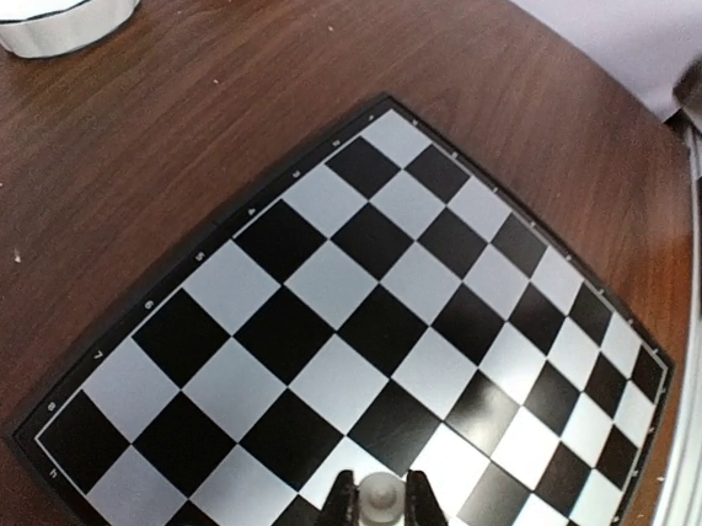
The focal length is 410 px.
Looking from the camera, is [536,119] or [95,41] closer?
[95,41]

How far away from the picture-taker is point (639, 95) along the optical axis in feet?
1.435

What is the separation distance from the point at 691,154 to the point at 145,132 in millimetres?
579

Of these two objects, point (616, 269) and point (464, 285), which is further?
point (616, 269)

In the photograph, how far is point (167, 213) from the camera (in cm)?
20.0

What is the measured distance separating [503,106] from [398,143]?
0.128m

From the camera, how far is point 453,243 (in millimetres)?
213

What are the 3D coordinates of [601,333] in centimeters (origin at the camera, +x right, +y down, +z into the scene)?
(15.1, 4.2, 21.5)

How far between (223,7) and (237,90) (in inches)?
3.93

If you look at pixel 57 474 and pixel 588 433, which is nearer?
pixel 57 474

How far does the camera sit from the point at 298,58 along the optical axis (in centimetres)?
26.6

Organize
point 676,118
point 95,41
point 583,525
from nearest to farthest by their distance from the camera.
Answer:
point 583,525 → point 95,41 → point 676,118

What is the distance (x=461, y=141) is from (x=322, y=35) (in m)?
0.134

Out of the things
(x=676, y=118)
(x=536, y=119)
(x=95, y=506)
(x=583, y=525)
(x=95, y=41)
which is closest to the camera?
(x=95, y=506)

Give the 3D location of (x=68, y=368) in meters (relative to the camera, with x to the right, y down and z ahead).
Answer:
(-0.121, 0.043, 0.145)

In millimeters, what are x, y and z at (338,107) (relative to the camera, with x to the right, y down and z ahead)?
(-9, -100, 255)

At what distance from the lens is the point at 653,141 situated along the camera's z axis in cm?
36.1

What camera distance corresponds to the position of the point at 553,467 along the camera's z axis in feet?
0.575

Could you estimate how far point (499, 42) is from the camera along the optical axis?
0.345m

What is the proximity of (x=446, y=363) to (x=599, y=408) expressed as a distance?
10.2 cm

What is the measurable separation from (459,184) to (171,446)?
19.9 centimetres

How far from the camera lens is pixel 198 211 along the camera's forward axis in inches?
8.04

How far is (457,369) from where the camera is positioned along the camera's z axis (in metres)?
0.185
